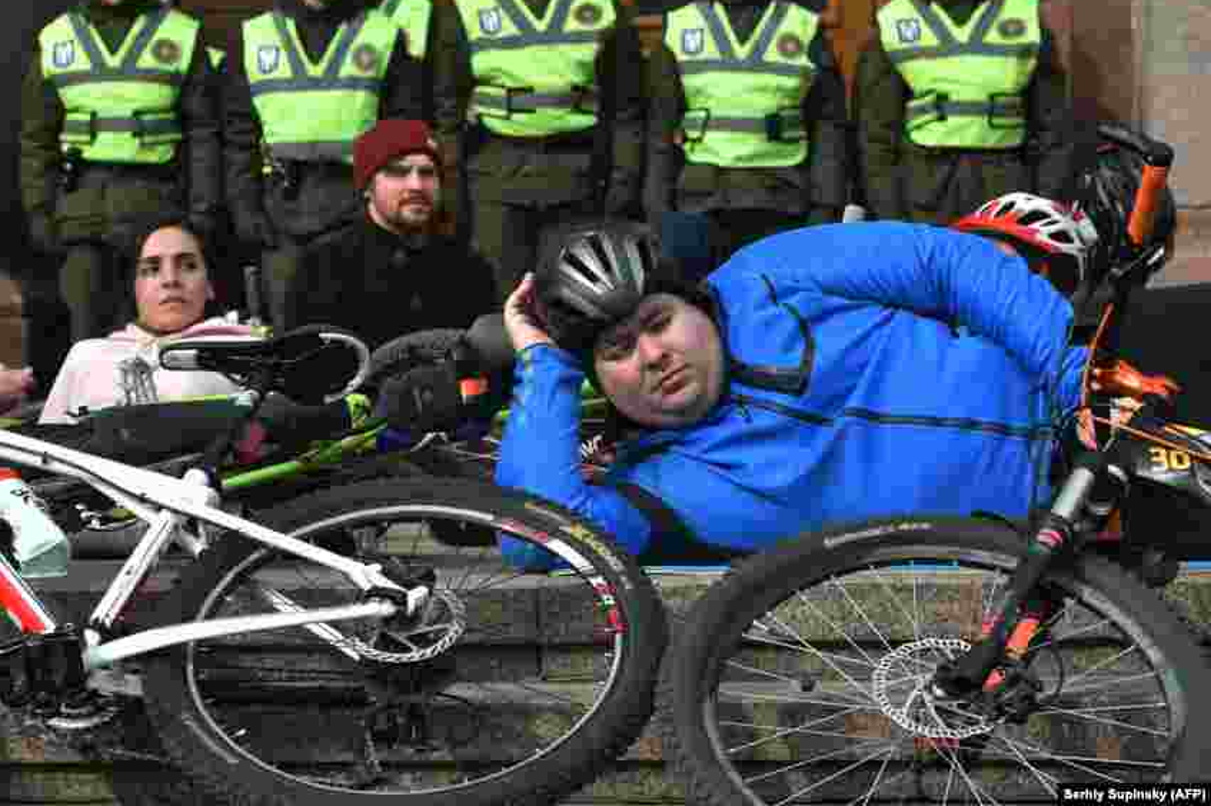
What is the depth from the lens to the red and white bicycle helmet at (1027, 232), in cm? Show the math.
Edge pixels: (972, 210), (1086, 278)
True span across the line of sight ≈ 32.8 cm
Apparent span = sqrt((1086 - 972)^2 + (278 - 210)^2) = 133 px
Focal length ≈ 2740 px
Distance from the camera = focal length * true span / apparent span = 2740 * 32.8 / 133 = 675.7 cm
